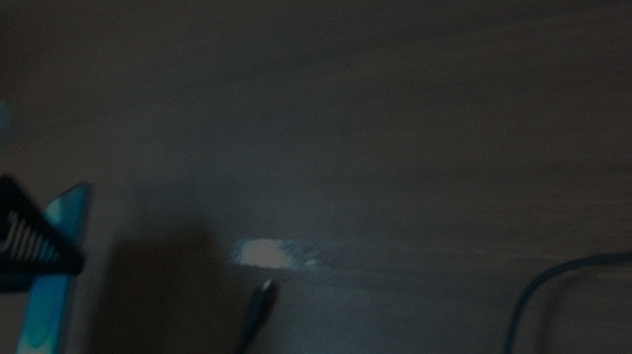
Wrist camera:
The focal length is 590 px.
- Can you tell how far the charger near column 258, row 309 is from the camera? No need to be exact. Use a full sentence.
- The charger near column 258, row 309 is at a depth of 36 cm.
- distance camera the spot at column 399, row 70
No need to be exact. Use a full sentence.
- The spot at column 399, row 70 has a depth from the camera of 40 cm.
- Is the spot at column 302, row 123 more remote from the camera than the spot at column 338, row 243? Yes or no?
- Yes.
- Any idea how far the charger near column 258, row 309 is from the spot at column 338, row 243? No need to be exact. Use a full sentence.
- Measured point to point, the charger near column 258, row 309 and the spot at column 338, row 243 are 6 cm apart.
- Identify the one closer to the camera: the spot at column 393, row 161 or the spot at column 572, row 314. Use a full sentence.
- Measured from the camera, the closer of the spot at column 393, row 161 and the spot at column 572, row 314 is the spot at column 572, row 314.
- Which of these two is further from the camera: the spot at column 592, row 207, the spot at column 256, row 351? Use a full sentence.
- Of the spot at column 592, row 207 and the spot at column 256, row 351, the camera is farther from the spot at column 256, row 351.
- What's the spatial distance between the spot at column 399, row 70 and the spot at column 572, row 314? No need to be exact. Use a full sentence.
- The spot at column 399, row 70 and the spot at column 572, row 314 are 19 cm apart.
